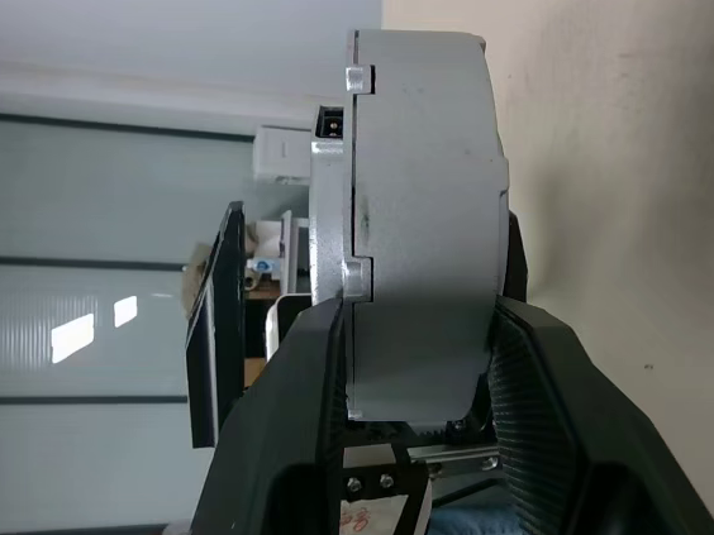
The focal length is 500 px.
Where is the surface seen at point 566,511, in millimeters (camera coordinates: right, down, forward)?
(27, 31, 64)

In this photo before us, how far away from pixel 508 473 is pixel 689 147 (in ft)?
0.42

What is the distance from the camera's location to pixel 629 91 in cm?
18.1

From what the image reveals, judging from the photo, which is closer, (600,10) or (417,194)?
(417,194)

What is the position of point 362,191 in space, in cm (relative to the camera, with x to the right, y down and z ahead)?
(0.1, -1.3, 8.6)

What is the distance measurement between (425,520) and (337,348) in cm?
11.5

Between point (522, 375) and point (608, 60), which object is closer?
point (522, 375)

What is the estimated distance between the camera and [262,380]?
0.07 m

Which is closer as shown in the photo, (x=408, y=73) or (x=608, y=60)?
(x=408, y=73)

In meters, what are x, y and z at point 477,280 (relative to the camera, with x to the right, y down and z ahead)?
(0.021, 0.002, 0.086)

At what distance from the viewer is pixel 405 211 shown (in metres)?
0.09

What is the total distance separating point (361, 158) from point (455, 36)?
1.48 inches

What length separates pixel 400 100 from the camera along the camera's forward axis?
9.2 centimetres

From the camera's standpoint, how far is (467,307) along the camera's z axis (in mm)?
88

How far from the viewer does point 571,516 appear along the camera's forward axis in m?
0.06

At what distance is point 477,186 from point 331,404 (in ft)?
0.15

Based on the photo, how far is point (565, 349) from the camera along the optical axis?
0.239 ft

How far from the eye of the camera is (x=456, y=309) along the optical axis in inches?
3.46

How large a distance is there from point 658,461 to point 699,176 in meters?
0.12

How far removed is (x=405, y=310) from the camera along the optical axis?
88mm
